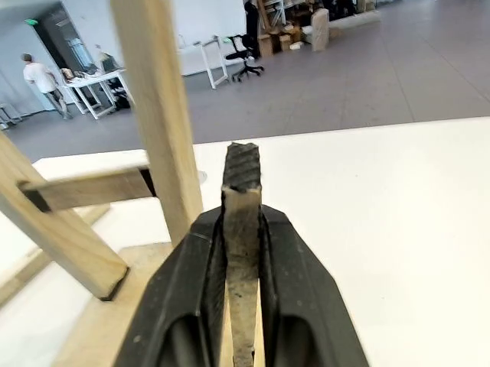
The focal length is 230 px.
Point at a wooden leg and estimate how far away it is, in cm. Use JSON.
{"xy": [143, 22], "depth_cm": 9.5}
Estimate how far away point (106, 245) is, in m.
0.223
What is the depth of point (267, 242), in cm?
7.3
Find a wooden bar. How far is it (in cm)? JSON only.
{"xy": [126, 183], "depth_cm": 15.7}
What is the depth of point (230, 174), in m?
0.076
